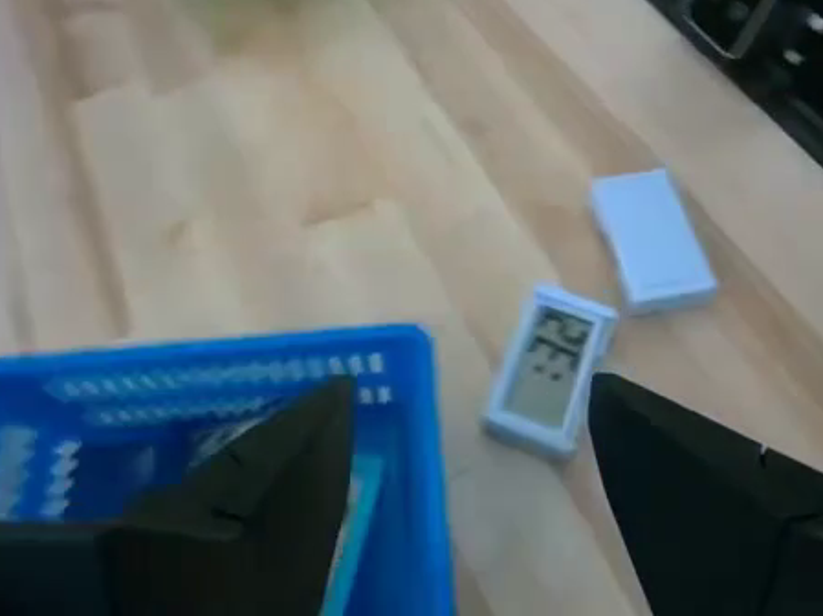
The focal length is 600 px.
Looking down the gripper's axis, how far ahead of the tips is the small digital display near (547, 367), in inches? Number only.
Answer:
4.3
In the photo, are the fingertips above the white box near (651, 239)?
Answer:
no
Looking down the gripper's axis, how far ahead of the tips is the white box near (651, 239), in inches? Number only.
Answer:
5.6
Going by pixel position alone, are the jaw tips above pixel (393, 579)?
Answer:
yes
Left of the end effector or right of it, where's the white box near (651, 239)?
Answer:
right
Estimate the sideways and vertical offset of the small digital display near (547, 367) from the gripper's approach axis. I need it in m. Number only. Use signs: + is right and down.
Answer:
[0.038, 0.050]
